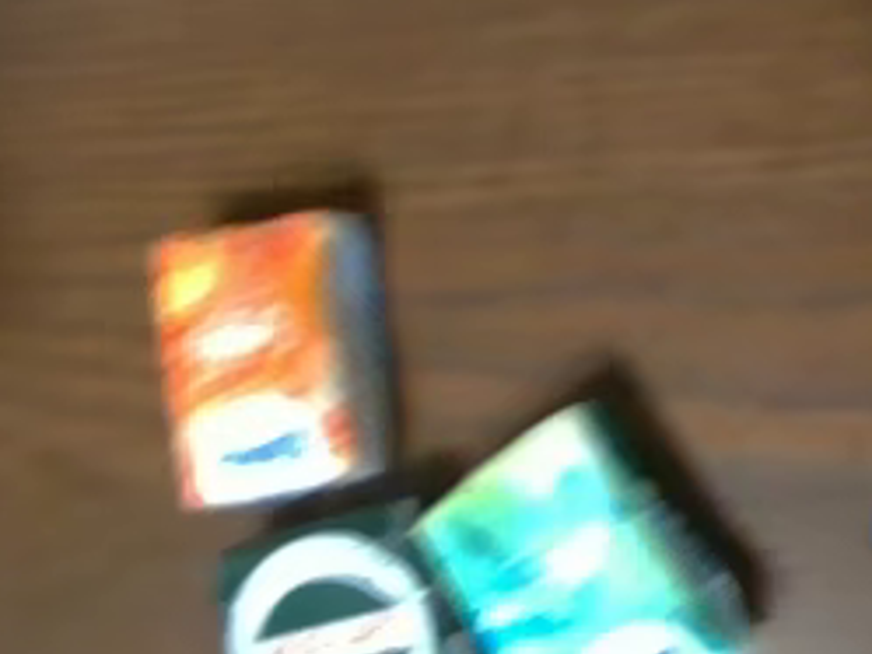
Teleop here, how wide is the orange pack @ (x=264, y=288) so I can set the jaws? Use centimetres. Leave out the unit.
5.9
